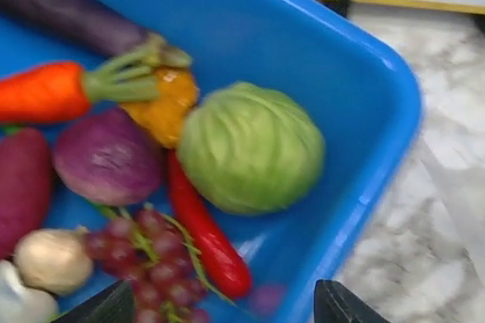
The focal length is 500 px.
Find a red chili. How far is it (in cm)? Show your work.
Location: (210, 235)
Endpoints: (169, 180), (244, 295)
Apparent span = sqrt((244 - 169)**2 + (295 - 180)**2) = 137 px
Physical span ~ 10.1 cm
Distance = focal length * physical span / apparent span = 500 * 10.1 / 137 = 36.9 cm
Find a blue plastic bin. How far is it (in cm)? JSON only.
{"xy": [383, 76], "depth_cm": 30.0}
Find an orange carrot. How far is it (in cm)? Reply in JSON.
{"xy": [1, 98], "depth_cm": 34.2}
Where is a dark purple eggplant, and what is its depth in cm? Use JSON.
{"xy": [42, 0], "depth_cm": 37.1}
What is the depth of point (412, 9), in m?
0.47
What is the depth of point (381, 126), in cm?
30.3
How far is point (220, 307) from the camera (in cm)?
35.9
